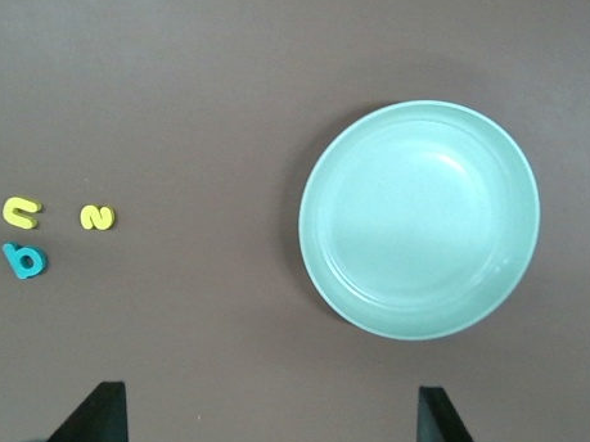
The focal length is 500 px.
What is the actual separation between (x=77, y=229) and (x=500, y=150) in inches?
13.91

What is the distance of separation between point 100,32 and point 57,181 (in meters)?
0.124

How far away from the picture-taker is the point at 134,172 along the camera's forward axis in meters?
0.408

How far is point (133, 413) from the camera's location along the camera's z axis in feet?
1.479

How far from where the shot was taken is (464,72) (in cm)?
40.3

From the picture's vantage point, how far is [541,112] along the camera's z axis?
41.2 centimetres

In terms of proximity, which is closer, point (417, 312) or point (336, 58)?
point (336, 58)

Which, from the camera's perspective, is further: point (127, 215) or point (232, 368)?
point (232, 368)

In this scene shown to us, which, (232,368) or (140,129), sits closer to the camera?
(140,129)

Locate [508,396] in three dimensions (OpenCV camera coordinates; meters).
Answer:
(0.201, 0.165, 0.462)

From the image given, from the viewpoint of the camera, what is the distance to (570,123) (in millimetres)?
415

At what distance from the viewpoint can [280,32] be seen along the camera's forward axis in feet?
1.283

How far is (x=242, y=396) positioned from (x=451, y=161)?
27.7cm

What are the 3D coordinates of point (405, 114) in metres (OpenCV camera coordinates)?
(0.088, -0.085, 0.394)

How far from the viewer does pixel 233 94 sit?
1.309ft

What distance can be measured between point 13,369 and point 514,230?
0.448 m

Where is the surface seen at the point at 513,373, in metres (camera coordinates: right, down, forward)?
(0.204, 0.142, 0.457)

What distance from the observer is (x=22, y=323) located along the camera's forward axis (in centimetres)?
43.0

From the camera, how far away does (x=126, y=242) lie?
0.420 m

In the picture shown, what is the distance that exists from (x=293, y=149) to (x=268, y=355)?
0.600ft

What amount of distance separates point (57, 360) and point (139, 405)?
0.082 m
